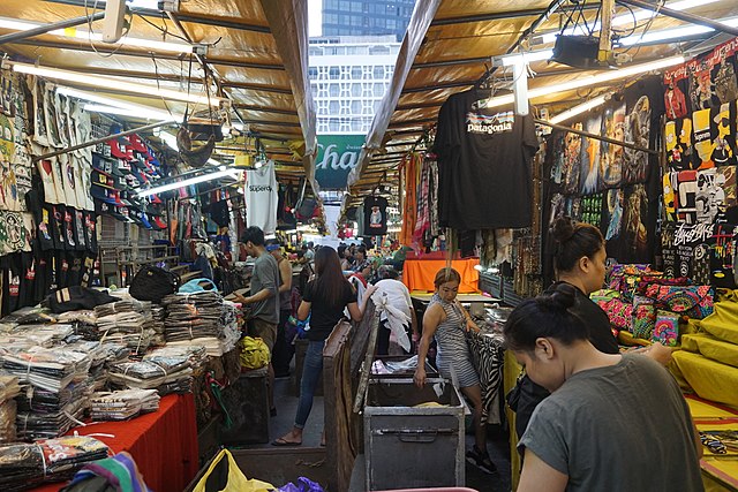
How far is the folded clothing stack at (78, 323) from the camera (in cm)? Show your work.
Endpoints: (56, 321), (97, 321)
True span: about 29.0 cm
Span in pixels = 97 - 56 = 41 px
Focal length: about 570 px
Depth = focal length * true span / span in pixels = 570 * 29.0 / 41 = 403.2 cm
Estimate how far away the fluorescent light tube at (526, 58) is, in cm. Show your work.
Endpoints: (501, 61), (553, 54)
True span: about 35.2 cm
Span in pixels = sqrt((553 - 501)^2 + (61 - 54)^2) = 52 px
Depth = focal length * true span / span in pixels = 570 * 35.2 / 52 = 385.8 cm
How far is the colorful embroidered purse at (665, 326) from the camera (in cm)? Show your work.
Endpoints: (671, 312), (664, 345)
True span: about 22.7 cm
Span in pixels = sqrt((671 - 664)^2 + (345 - 312)^2) = 34 px
Depth = focal length * true span / span in pixels = 570 * 22.7 / 34 = 380.6 cm
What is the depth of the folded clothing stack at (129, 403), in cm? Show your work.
Endpoints: (89, 408), (160, 401)
True span: about 40.0 cm
Span in pixels = sqrt((160 - 89)^2 + (408 - 401)^2) = 71 px
Depth = focal length * true span / span in pixels = 570 * 40.0 / 71 = 321.1 cm
